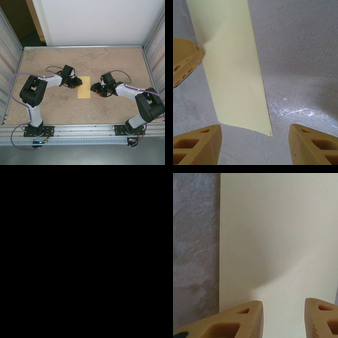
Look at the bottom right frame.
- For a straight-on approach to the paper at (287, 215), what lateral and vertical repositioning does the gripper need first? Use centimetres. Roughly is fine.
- 0 cm to the right, then 4 cm up
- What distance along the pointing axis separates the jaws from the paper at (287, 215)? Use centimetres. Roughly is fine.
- 3 cm
